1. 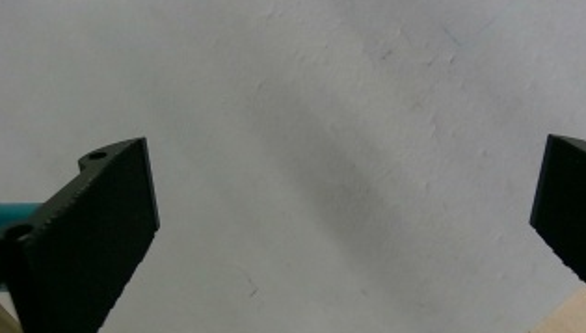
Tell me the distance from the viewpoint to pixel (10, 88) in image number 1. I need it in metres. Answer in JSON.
{"estimate_m": 0.197}
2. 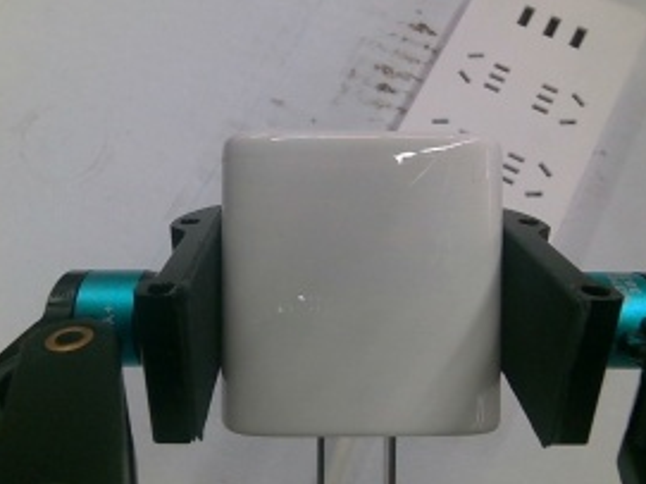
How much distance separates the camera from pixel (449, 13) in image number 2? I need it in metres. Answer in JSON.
{"estimate_m": 0.303}
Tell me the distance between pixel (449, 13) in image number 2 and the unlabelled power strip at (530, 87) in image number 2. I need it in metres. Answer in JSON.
{"estimate_m": 0.080}
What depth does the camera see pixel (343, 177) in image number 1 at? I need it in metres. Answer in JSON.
{"estimate_m": 0.192}
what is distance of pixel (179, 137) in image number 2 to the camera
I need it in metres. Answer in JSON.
{"estimate_m": 0.285}
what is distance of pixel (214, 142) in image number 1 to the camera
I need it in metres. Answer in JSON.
{"estimate_m": 0.194}
